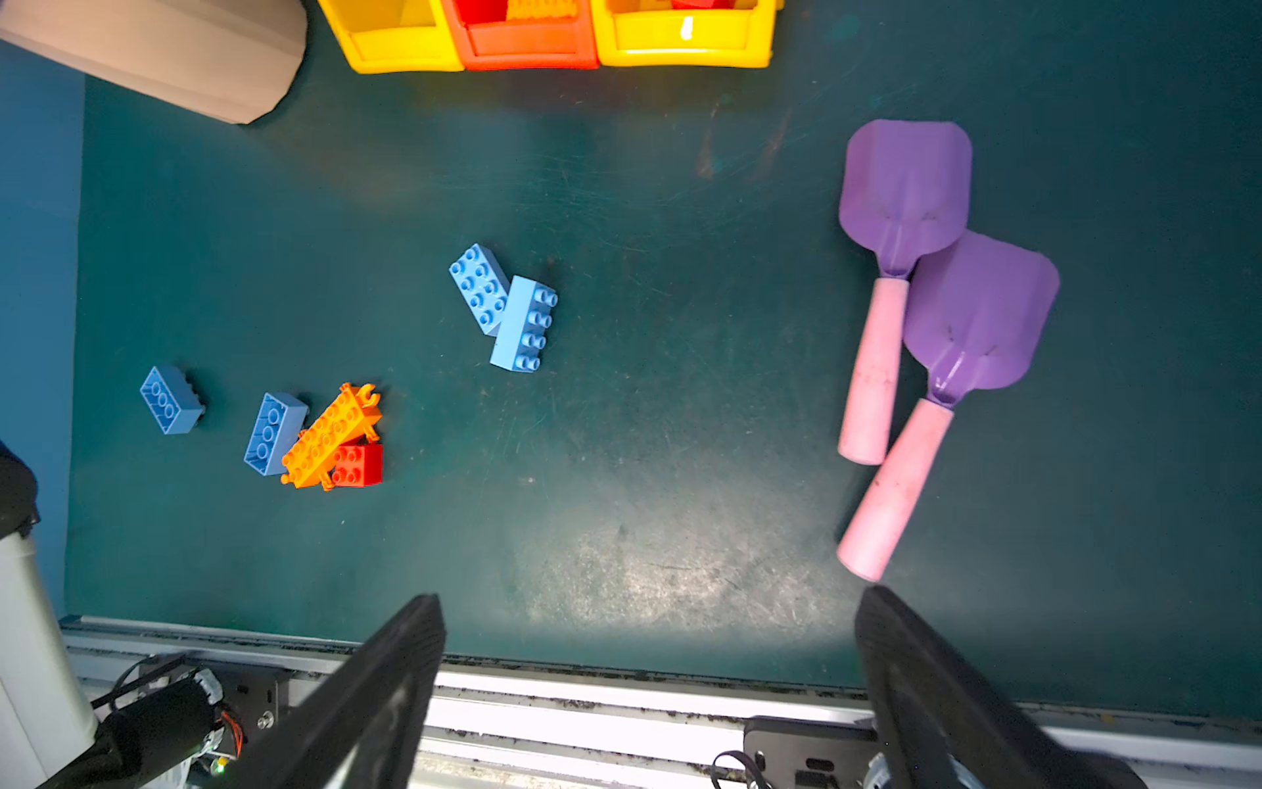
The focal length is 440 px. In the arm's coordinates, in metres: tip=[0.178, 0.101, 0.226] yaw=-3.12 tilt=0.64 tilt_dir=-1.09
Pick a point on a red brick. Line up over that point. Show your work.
Red brick: at (357, 465)
Spot straight below the gripper: (727, 477)
Offset right in the picture ≈ -0.305 m
Offset up in the picture ≈ 0.001 m
Picture right, in the arm's axes = (cos(yaw), sin(yaw)) = (cos(-3.12), sin(-3.12)) = (-1.000, -0.022)
Picture up, in the arm's axes = (-sin(yaw), cos(yaw)) = (0.022, -1.000)
Move = offset right · picture right + offset up · picture up = -0.305 · (-1.000, -0.022) + 0.001 · (0.022, -1.000) = (0.305, 0.006) m
New position = tip + move = (0.178, 0.101) + (0.305, 0.006) = (0.483, 0.107) m
Distance to move = √(0.305² + 0.006²) = 0.305 m
Lined up to begin with (within 0.02 m)? 0.305 ≥ 0.02, so no
